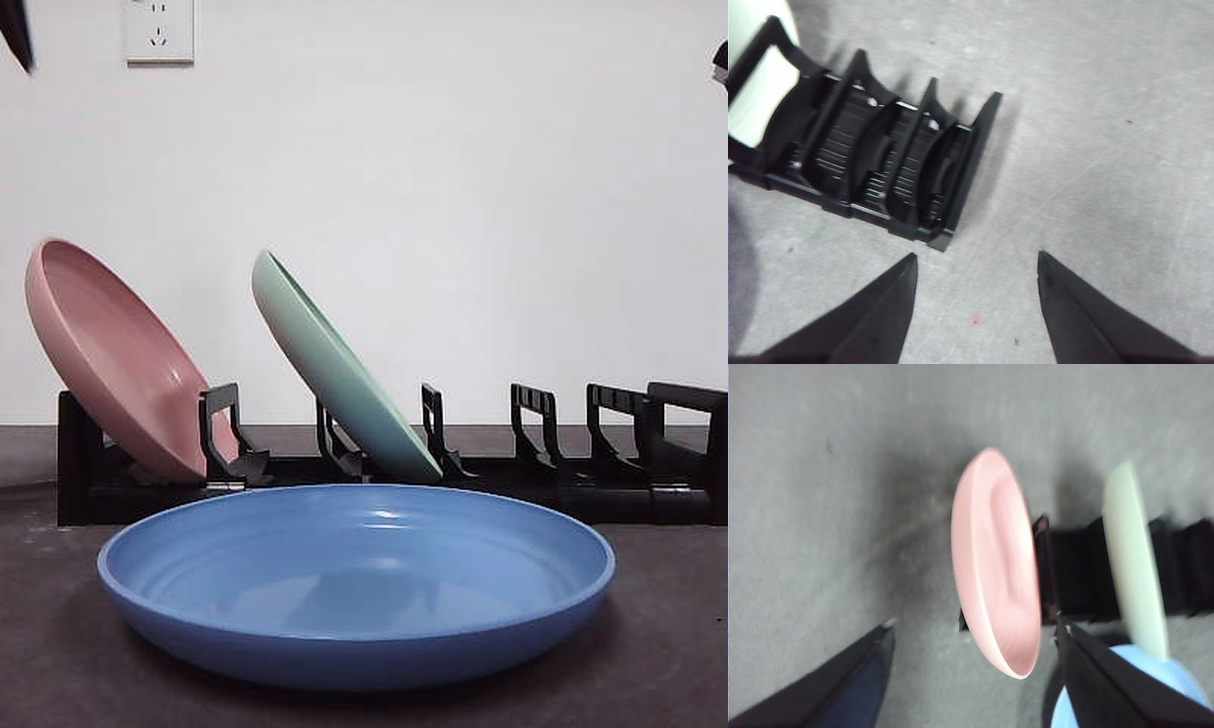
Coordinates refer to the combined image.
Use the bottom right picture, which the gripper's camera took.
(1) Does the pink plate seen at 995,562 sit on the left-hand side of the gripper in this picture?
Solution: nope
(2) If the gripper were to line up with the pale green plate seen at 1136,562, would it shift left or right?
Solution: Right, no doubt.
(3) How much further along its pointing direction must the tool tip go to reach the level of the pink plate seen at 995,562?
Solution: About 9.1 in along the axis.
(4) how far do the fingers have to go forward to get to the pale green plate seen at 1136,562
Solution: 5.5 in ahead.
